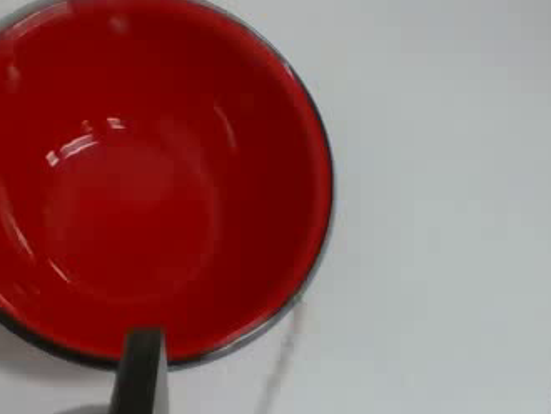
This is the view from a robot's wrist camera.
Quick one: depth of point (151, 302)? In millimeters, please.
Answer: 418
How far does point (65, 206) lie from the point of view of this shot? In millimeters, please.
Answer: 420
whether point (393, 40) is farther from the viewer than point (129, 19)
Return a boolean.
Answer: True
